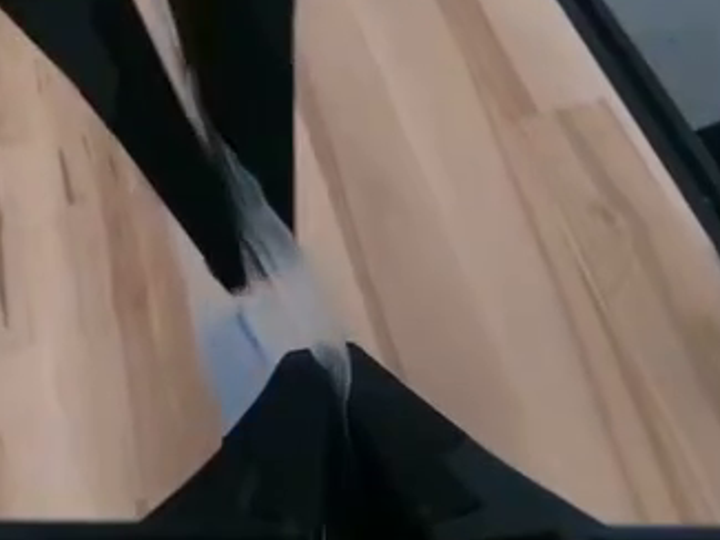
Pixel (211, 439) lies at roughly 27 cm from the camera.
Pixel (504, 277) sits 30 cm from the camera.
The depth at pixel (703, 178) is 32 cm.
Measured point to point, pixel (131, 260) and pixel (703, 178) are 25 cm apart.
The depth of pixel (439, 246) is 31 cm.
